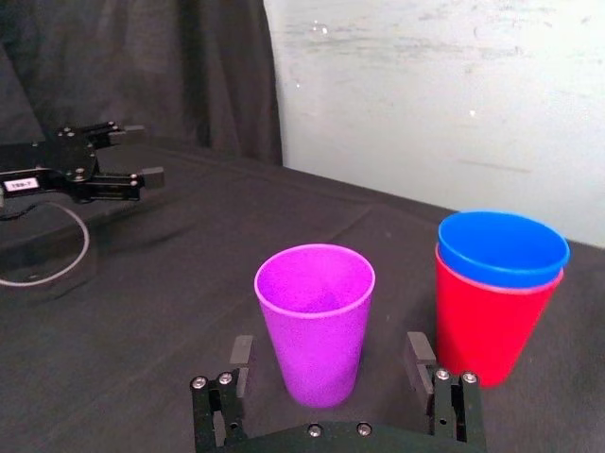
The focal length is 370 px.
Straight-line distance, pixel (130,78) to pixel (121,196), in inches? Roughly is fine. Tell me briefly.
distance from pixel (130,78) to pixel (121,196) is roughly 21in
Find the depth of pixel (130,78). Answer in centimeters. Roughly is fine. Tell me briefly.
Relative to the camera, pixel (130,78) sits at a depth of 75cm.
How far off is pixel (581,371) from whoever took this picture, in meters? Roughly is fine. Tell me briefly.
Pixel (581,371) lies at roughly 0.23m from the camera.
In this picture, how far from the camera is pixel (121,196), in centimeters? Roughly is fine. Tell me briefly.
Relative to the camera, pixel (121,196) sits at a depth of 33cm.
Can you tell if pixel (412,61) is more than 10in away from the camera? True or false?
True.
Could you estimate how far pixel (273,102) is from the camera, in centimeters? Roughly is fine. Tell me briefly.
From the viewpoint of this photo, pixel (273,102) is 86cm away.
